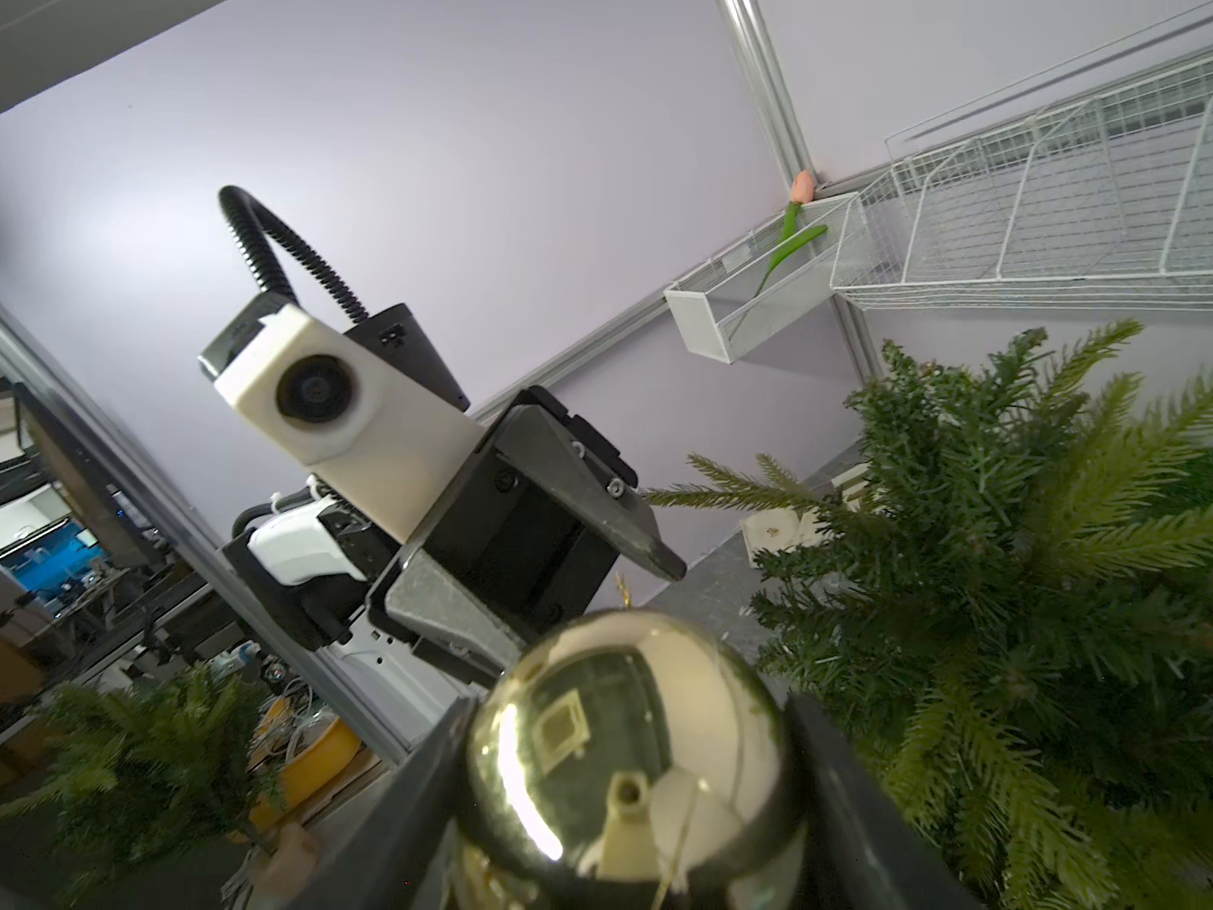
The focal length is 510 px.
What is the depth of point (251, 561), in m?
0.422
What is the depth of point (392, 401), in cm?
15.2
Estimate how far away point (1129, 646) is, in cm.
18.6
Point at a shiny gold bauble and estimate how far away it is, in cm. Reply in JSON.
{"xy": [629, 763], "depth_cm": 6.6}
